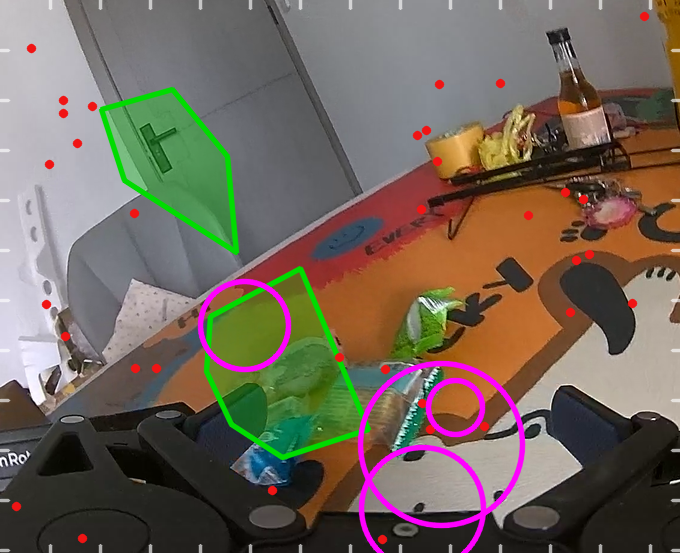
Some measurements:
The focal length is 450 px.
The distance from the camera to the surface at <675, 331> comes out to 18.8 cm.
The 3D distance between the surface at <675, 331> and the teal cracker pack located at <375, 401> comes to 16.7 cm.
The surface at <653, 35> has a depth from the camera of 51.7 cm.
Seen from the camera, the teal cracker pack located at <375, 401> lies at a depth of 23.3 cm.
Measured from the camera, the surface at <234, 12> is 175.0 cm away.
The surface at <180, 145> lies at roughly 182.7 cm from the camera.
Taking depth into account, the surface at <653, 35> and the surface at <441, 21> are 58.0 cm apart.
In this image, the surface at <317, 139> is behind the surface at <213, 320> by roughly 152.7 cm.
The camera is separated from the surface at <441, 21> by 97.9 cm.
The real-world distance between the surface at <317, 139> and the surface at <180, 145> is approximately 63.5 cm.
